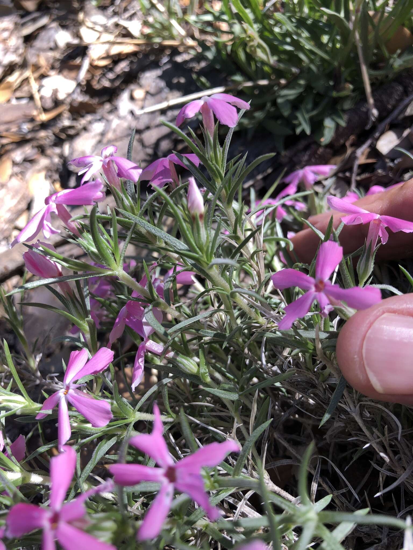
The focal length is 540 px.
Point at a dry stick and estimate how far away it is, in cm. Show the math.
Location: (201, 95)
Opposite edges: (136, 111), (274, 83)
Size in the image = √((274 − 136)² + (111 − 83)²) = 141 px
Physical size ≈ 5.8 cm
Distance = focal length × physical size ÷ size in the image = 540 × 5.8 ÷ 141 = 22.2 cm
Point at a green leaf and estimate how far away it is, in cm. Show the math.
Location: (56, 280)
Opposite edges: (6, 294), (111, 271)
Size in the image = √((111 − 6)² + (294 − 271)²) = 107 px
Physical size ≈ 2.3 cm
Distance = focal length × physical size ÷ size in the image = 540 × 2.3 ÷ 107 = 11.6 cm
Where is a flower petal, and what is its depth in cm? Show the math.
Location: (207, 456)
Opposite edges: (176, 469), (238, 444)
Size in the image = √((238 − 176)² + (469 − 444)²) = 67 px
Physical size ≈ 1.1 cm
Distance = focal length × physical size ÷ size in the image = 540 × 1.1 ÷ 67 = 8.9 cm
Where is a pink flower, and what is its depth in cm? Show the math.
Location: (170, 475)
Opposite edges: (119, 484), (232, 440)
Size in the image = √((232 − 119)² + (484 − 440)²) = 121 px
Physical size ≈ 1.9 cm
Distance = focal length × physical size ÷ size in the image = 540 × 1.9 ÷ 121 = 8.5 cm
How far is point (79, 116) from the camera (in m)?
0.276
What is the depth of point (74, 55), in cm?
30.3
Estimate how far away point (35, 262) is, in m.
0.124
